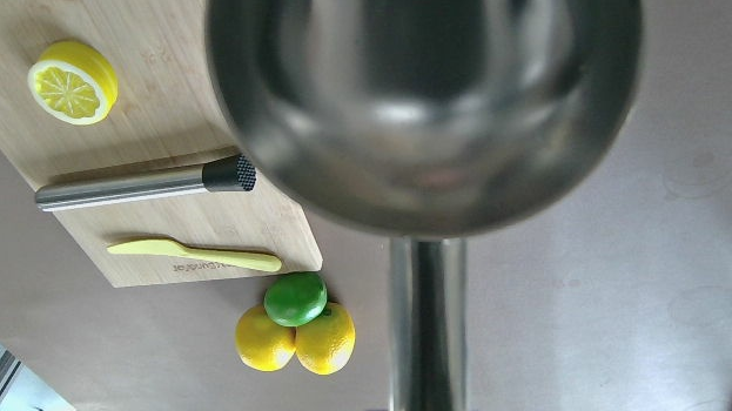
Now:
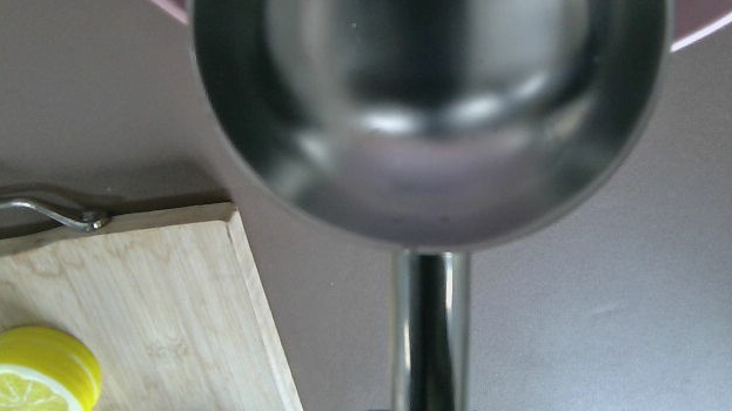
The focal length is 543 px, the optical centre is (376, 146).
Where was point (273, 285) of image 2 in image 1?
hidden
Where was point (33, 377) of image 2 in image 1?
[70, 70]
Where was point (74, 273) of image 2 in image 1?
out of view
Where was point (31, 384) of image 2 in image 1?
[69, 75]
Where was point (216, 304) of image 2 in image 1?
[182, 18]
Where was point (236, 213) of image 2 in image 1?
out of view
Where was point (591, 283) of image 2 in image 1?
out of view
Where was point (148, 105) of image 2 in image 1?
out of view
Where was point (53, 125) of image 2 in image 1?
out of view
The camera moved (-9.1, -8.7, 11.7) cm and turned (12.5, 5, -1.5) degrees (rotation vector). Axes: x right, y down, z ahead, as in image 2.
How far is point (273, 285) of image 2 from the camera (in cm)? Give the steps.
Match in image 1: hidden, so can't triangulate
Depth by eye ~ 27.6 cm
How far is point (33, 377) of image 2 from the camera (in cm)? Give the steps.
Match in image 1: (70, 70)
Lens distortion: small
Corrected for the turn = (70, 70) rotated by (-12.5, -5, 1.5) degrees = (8, 179)
Disparity in y = 179 - 377 = -198 px
Pixels from centre = 179 - 146 = 33 px
Depth = (focal length * move down - pixels from centre * move ahead) / disparity = (543 * (-8.7) - 33 * 11.7) / (-198) = (-4724.1 - 386.1) / (-198) = -5110.2 / (-198) = 25.8 cm
